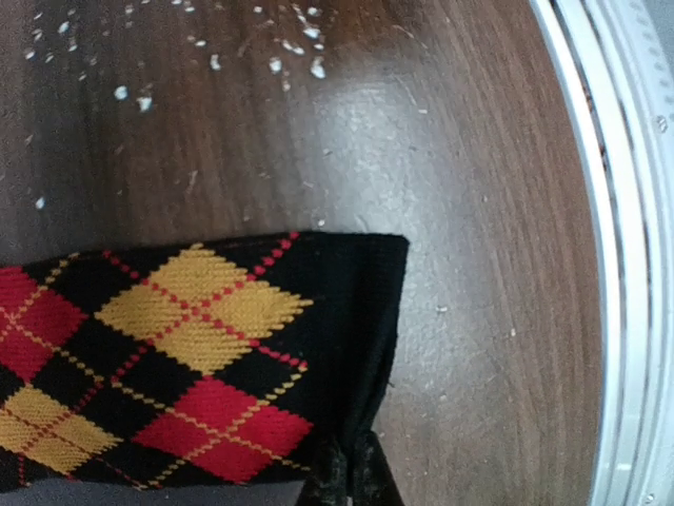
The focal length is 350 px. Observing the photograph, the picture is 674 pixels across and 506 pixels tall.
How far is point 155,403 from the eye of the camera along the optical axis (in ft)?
0.288

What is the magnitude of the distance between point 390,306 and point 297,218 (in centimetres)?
3.7

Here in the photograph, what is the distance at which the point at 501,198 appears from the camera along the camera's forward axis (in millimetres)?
116

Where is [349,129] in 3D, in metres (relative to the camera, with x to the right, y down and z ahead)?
(0.001, -0.040, 0.101)

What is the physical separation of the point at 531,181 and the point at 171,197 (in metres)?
0.123

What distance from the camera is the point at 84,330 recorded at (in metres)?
0.082

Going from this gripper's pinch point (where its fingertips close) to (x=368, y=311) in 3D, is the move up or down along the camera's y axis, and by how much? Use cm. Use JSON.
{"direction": "up", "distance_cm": 3.9}

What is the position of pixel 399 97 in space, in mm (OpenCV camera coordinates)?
(17, -53, 104)

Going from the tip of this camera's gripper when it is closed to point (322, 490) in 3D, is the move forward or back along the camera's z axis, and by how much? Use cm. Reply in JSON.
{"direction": "back", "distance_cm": 2.9}

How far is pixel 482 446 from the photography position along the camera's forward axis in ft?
0.401

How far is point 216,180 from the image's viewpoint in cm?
9.3

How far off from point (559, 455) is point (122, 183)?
21.3 cm

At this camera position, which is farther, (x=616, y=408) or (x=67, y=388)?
(x=616, y=408)

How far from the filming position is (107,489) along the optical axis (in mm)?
88

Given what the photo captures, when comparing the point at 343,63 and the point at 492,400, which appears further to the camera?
the point at 492,400

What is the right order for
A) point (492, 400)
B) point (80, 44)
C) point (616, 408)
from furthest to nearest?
point (616, 408)
point (492, 400)
point (80, 44)

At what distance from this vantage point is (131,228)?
0.088 meters

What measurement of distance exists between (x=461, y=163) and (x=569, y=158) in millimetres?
57

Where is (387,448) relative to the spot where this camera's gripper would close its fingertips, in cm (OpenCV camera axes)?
(1.3, 1.1, 1.9)

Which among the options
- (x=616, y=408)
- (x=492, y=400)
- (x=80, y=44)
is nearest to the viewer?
(x=80, y=44)

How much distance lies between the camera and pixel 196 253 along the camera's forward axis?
9.0cm

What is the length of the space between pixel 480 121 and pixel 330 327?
8.6 cm

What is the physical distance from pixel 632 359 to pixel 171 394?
21.3 cm

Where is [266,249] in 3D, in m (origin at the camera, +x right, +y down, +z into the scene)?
(-0.021, -0.004, 0.094)

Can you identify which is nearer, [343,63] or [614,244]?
[343,63]

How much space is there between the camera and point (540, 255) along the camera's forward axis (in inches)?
4.80

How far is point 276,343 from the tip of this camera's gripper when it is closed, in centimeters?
3.7
